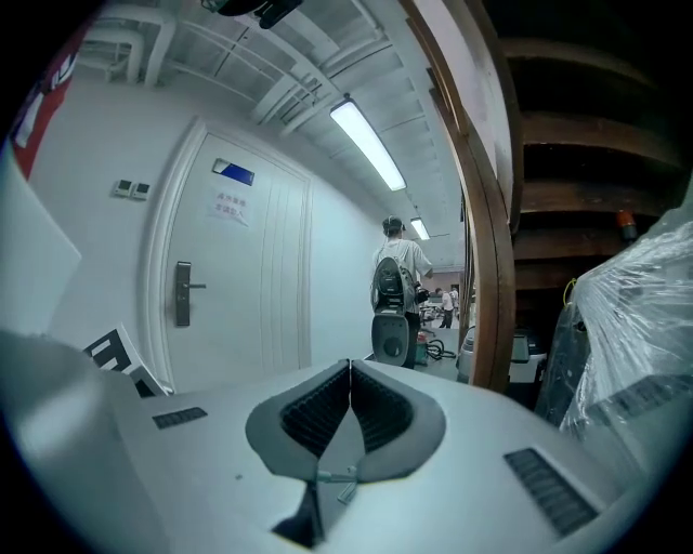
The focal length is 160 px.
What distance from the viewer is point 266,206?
1.120m

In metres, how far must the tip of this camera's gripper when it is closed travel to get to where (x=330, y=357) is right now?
1.732

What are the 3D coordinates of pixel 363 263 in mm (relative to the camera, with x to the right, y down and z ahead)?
(186, -223, 2256)

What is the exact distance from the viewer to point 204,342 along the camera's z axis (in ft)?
2.430

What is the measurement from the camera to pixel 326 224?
1.665 meters

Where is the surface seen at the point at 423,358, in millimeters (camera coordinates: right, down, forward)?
(1040, 1117, 2051)

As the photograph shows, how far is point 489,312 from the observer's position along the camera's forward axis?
56.2 centimetres

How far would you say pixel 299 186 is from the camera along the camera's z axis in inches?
54.04

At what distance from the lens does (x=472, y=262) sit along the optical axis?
1309mm

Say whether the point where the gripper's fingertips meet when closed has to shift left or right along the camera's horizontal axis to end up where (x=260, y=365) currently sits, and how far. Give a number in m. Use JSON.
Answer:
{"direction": "left", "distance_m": 0.648}

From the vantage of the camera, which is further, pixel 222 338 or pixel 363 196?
pixel 363 196

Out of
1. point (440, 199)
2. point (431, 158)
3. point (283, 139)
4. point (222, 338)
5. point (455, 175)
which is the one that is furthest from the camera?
point (440, 199)

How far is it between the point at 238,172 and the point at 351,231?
4.624 ft

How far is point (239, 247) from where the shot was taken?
3.149 ft

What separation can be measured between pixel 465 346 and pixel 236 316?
5.097 ft

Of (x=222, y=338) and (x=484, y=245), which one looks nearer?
(x=484, y=245)

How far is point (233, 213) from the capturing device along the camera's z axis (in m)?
0.913

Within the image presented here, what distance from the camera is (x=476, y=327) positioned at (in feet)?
2.096

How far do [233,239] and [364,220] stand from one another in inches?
72.36

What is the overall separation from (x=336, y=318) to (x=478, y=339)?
1362 millimetres

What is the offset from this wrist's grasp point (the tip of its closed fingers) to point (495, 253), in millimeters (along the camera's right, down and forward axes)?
(632, -164, 454)

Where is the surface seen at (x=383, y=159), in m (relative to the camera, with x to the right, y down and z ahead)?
(0.347, -1.232, 1.434)

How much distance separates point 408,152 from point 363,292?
1932mm

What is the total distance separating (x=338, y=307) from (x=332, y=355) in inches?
20.75

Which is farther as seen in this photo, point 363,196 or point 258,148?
point 363,196

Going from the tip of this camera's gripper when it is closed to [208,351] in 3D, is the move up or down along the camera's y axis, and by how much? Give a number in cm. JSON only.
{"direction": "down", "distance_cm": 38.0}

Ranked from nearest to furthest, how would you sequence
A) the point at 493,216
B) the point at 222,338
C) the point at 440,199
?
the point at 493,216
the point at 222,338
the point at 440,199
